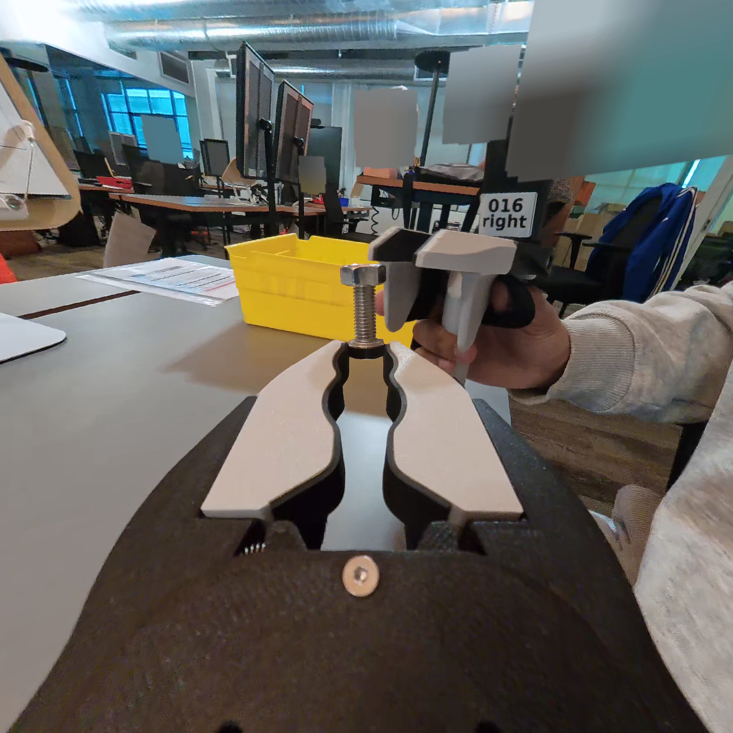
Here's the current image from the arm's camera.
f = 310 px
the spot at (147, 375) distance from viewpoint = 30.6 centimetres.
the spot at (633, 347)/the spot at (127, 568) closer to camera = The spot at (127, 568).
line length the spot at (256, 440) to the spot at (147, 375) = 29.5 centimetres.
